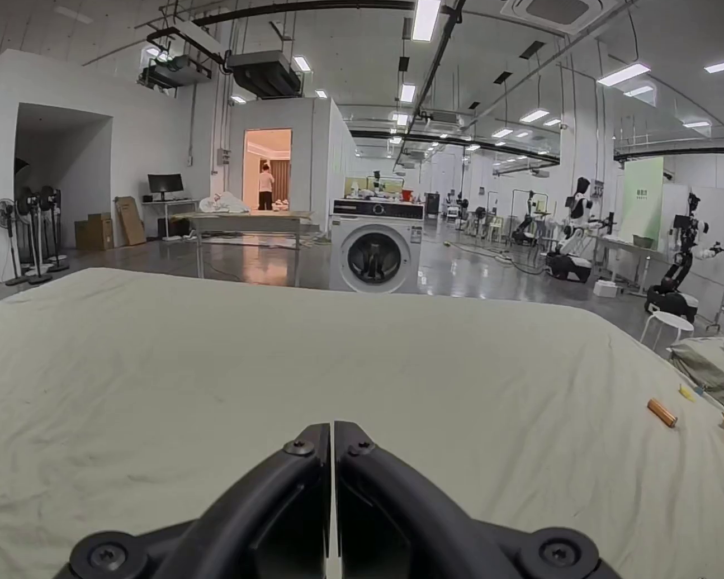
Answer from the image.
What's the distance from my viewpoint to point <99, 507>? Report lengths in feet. 0.6 ft
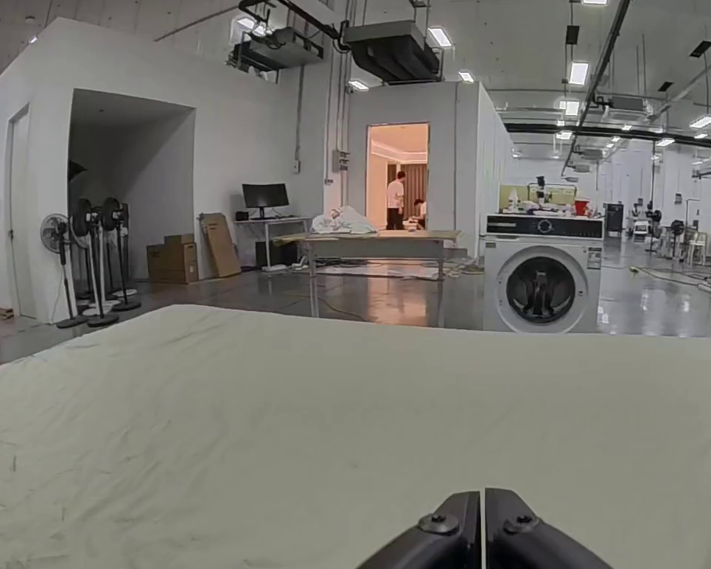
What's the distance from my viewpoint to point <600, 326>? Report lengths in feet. 9.5 ft
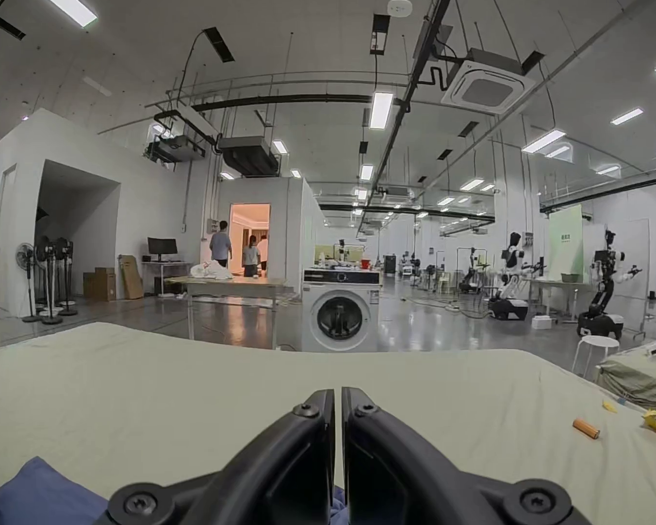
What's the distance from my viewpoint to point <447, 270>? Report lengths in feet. 24.2 ft
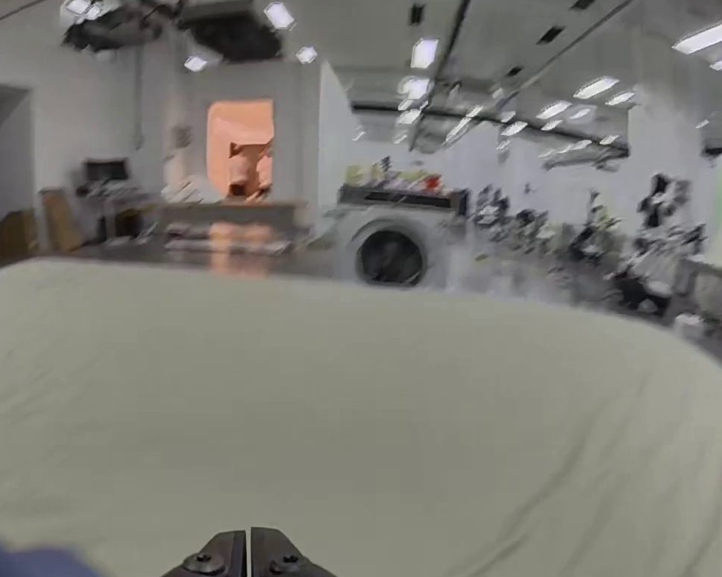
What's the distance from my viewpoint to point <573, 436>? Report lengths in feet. 1.4 ft
